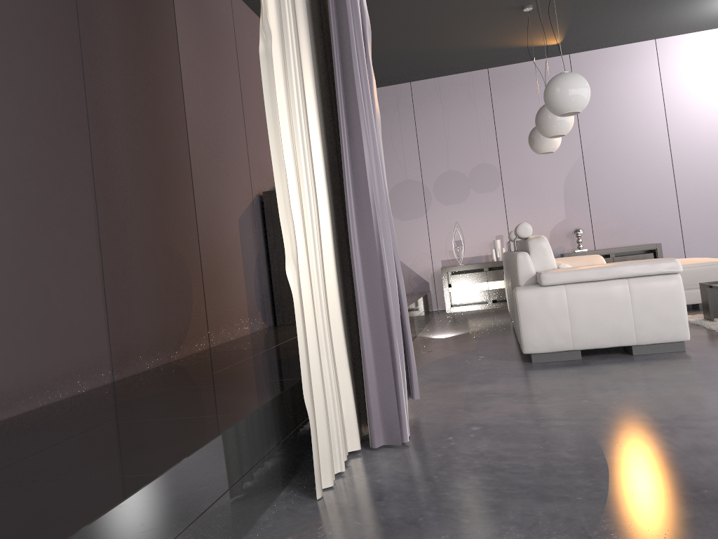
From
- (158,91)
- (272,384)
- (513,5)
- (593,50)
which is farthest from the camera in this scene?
(593,50)

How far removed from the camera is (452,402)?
2965 millimetres

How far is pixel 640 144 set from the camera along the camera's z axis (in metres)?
7.53

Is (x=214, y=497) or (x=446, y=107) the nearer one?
(x=214, y=497)

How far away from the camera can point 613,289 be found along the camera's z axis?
3.59 m

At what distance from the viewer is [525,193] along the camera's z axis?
307 inches

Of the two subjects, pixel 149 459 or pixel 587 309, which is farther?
pixel 587 309

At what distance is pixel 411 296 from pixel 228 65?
3208mm

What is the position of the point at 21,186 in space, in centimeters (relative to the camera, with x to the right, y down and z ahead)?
(-132, -21, 244)

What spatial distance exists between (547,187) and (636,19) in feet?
6.92

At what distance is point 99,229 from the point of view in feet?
9.49

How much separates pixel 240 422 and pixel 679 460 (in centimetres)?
133

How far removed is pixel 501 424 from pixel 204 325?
6.60 ft

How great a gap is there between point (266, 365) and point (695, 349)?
2.45 m

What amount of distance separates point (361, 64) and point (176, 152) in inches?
63.9

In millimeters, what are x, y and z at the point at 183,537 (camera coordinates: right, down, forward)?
(-396, 674, 1401)

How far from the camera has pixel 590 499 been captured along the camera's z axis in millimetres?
1681

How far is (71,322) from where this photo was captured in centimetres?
263

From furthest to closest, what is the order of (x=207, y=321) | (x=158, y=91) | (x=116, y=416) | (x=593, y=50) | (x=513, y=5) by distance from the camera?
(x=593, y=50) > (x=513, y=5) > (x=207, y=321) > (x=158, y=91) > (x=116, y=416)

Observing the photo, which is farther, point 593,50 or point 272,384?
point 593,50

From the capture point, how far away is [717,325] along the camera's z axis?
13.9ft

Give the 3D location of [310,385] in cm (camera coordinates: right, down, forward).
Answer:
(-15, 46, 194)

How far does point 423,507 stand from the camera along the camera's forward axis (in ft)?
5.76
